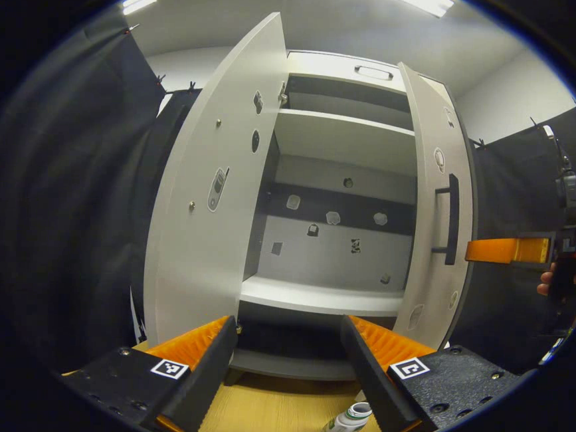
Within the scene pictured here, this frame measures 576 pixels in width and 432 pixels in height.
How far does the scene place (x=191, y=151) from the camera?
6.17 inches

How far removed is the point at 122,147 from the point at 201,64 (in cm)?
109.8

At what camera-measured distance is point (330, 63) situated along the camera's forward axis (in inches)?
18.59

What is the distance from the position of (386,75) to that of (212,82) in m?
0.579

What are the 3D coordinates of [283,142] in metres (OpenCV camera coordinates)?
(-0.014, -0.246, 0.592)

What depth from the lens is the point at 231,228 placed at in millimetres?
286

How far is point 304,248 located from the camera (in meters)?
0.629

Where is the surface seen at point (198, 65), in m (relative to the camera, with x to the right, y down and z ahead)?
(-0.689, -1.307, 1.118)

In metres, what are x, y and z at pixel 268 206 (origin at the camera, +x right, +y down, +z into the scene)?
(-0.059, -0.032, 0.621)

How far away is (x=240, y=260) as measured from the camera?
0.344 m

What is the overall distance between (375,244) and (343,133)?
1.278 ft

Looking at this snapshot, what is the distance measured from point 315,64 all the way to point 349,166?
394mm

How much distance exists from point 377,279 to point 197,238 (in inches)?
23.61

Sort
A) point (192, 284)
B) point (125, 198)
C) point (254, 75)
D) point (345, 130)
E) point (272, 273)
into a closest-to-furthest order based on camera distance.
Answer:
point (192, 284) → point (254, 75) → point (345, 130) → point (272, 273) → point (125, 198)

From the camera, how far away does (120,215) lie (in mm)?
692

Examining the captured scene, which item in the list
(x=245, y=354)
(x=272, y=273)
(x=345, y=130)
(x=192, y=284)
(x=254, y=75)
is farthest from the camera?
(x=272, y=273)

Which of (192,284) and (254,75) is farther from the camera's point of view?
(254,75)

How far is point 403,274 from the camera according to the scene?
61.0 centimetres

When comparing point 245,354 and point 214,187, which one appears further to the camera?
point 245,354

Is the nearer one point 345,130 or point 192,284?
point 192,284

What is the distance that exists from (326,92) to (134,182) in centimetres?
89.8

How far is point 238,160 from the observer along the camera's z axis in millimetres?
268

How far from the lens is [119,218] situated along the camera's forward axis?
68.4cm
